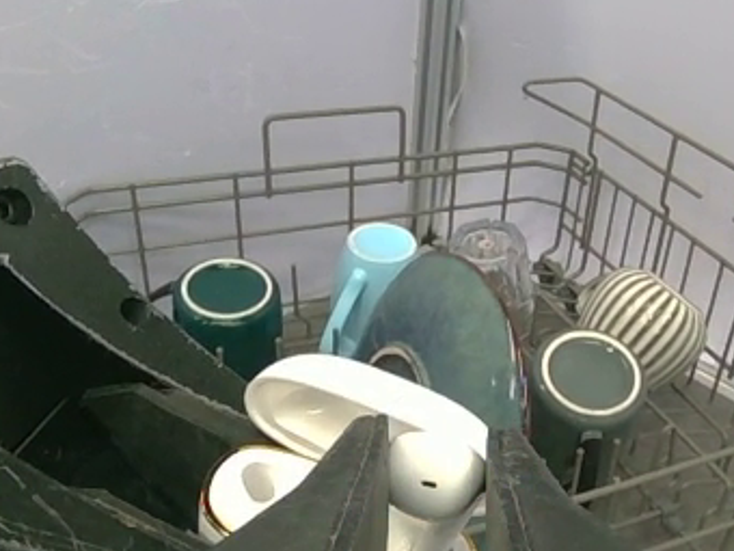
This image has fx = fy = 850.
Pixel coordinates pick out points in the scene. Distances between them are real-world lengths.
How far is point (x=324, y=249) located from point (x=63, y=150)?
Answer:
290 millimetres
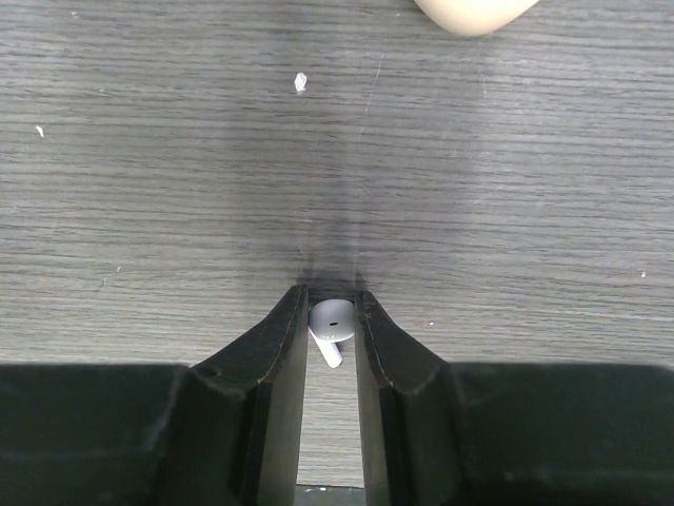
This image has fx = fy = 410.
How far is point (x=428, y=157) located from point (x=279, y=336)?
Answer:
69 millimetres
